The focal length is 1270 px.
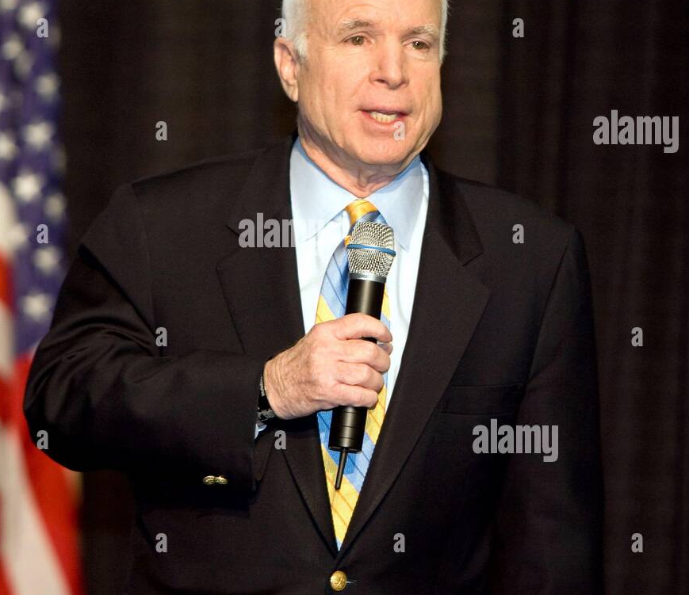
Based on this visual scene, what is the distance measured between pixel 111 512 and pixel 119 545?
0.09 meters

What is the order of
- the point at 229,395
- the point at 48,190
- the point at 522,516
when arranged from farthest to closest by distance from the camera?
the point at 48,190
the point at 522,516
the point at 229,395

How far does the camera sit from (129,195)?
7.63 feet

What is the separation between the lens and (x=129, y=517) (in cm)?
349

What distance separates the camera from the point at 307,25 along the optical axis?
2.39m

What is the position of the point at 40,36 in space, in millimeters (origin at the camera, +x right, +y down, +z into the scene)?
(-804, -693, 3318)

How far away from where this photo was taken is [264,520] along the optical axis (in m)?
2.11

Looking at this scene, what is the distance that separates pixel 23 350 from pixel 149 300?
122 centimetres

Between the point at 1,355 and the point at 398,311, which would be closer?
the point at 398,311

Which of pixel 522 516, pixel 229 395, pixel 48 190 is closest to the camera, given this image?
pixel 229 395

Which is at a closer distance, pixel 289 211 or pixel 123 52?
pixel 289 211

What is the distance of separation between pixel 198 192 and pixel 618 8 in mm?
1644

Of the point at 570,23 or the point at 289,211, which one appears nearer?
the point at 289,211

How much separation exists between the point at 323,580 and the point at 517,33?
187 cm

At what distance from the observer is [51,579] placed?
3.35 m

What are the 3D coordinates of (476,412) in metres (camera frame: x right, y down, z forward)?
(0.23, 0.20, 2.23)

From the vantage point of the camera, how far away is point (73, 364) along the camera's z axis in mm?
2149

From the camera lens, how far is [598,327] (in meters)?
3.50

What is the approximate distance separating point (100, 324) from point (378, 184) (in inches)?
22.8

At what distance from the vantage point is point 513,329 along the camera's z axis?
2.31 m

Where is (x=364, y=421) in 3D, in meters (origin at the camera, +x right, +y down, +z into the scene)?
(0.03, 0.19, 1.92)

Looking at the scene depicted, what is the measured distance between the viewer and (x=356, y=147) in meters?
2.27

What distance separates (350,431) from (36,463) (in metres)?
1.69
